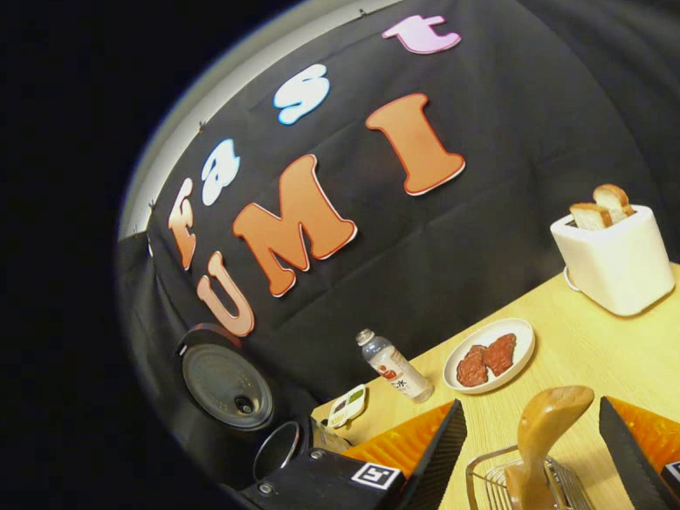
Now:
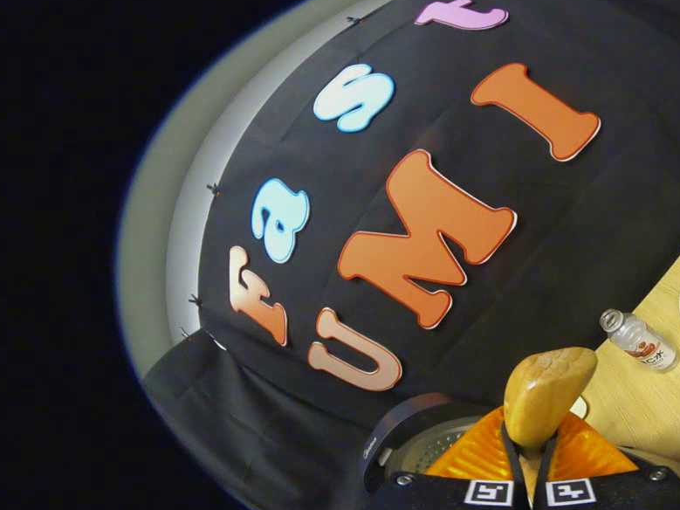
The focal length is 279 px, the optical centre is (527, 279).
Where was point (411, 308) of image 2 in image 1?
[267, 275]
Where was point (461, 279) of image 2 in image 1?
[305, 266]
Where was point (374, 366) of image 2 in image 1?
[236, 312]
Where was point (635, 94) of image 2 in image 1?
[520, 145]
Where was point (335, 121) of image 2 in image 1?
[280, 111]
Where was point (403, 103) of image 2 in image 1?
[325, 110]
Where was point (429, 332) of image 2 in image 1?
[275, 299]
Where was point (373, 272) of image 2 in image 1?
[252, 237]
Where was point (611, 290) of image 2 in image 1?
[424, 318]
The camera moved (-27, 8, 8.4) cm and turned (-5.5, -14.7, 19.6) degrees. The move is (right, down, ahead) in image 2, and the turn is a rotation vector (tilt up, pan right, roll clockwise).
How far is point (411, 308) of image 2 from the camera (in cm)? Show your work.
Match in image 1: (267, 275)
Lens distortion: too large to triangulate
Depth ≈ 61.7 cm
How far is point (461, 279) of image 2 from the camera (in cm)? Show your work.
Match in image 1: (305, 266)
Lens distortion: too large to triangulate
Depth ≈ 60.7 cm
